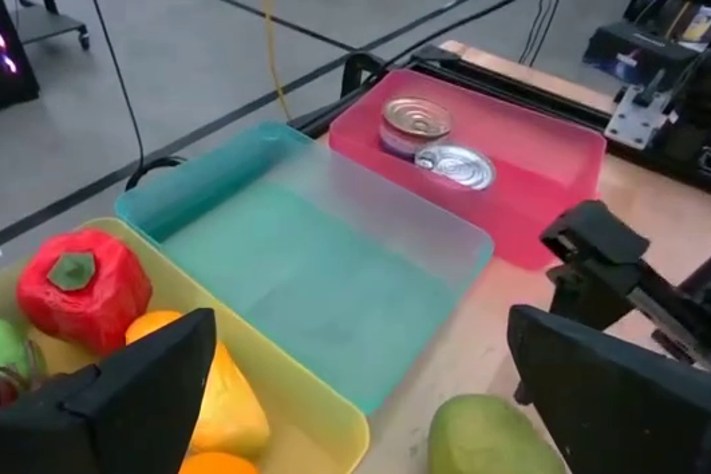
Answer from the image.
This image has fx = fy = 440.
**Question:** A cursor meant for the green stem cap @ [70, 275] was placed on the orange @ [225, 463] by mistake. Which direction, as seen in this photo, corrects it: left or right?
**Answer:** left

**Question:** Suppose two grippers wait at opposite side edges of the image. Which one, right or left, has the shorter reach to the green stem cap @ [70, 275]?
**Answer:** left

